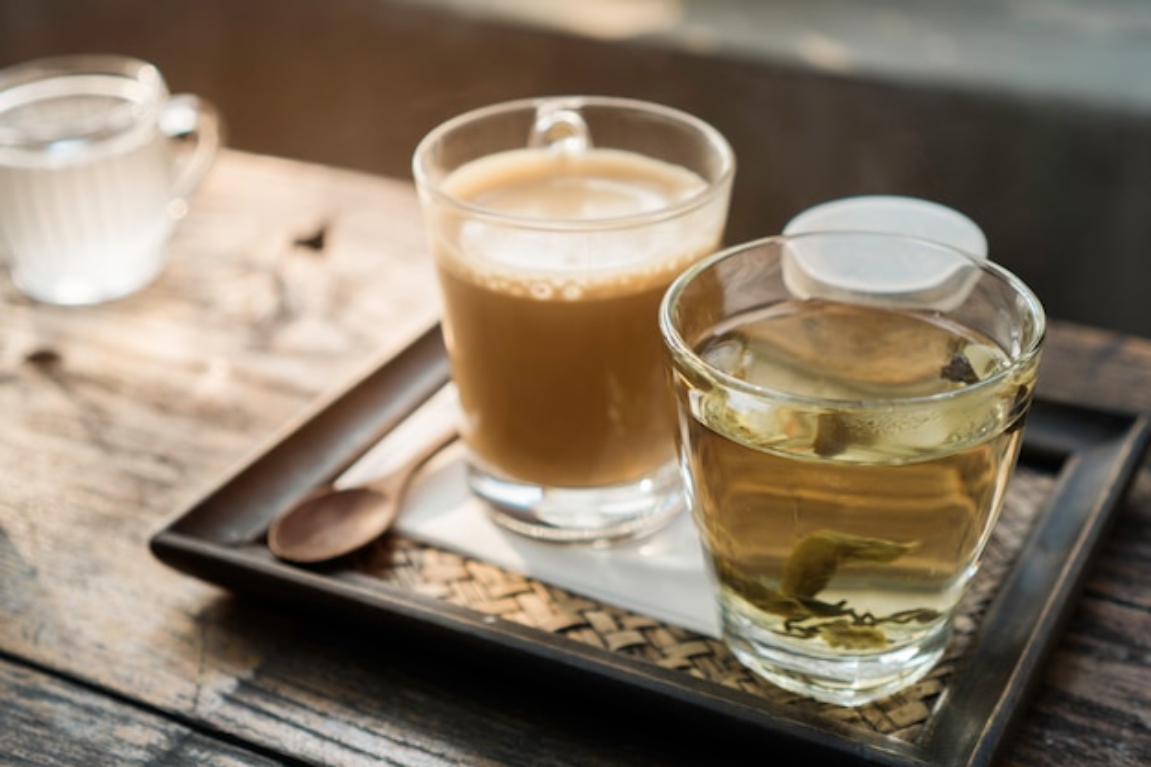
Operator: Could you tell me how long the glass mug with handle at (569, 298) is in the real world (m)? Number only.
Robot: 0.106
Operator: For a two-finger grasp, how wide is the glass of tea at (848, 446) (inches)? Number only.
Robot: 2.8
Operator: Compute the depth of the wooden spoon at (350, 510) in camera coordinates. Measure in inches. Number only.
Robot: 20.0
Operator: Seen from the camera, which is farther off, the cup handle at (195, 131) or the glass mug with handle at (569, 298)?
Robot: cup handle
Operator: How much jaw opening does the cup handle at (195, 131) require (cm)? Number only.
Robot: 1.9
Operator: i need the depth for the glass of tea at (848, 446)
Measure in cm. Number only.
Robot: 42.1
